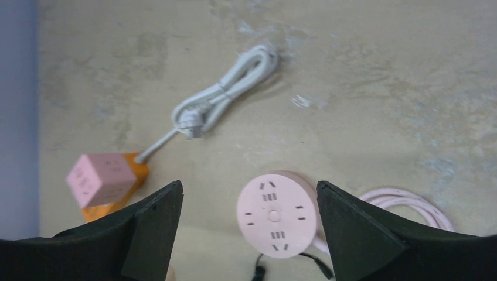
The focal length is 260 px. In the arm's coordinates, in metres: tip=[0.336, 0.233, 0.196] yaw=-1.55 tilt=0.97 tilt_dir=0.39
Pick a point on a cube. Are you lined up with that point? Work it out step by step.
Cube: at (101, 180)
Going straight down, the gripper lands at: (319, 173)
Gap right in the picture ≈ -0.275 m
Gap up in the picture ≈ -0.011 m
Picture right, in the arm's axes = (cos(yaw), sin(yaw)) = (cos(-1.55), sin(-1.55)) = (0.021, -1.000)
Picture up, in the arm's axes = (-sin(yaw), cos(yaw)) = (1.000, 0.021)
Move = gap right × picture right + gap up × picture up = -0.275 × (0.021, -1.000) + (-0.011) × (1.000, 0.021) = (-0.017, 0.275) m
Target = tip + move = (0.336, 0.233) + (-0.017, 0.275) = (0.319, 0.508) m
Length of the move = √((-0.017)² + 0.275²) = 0.276 m
Lined up (within 0.02 m)? 0.276 ≥ 0.02, so no
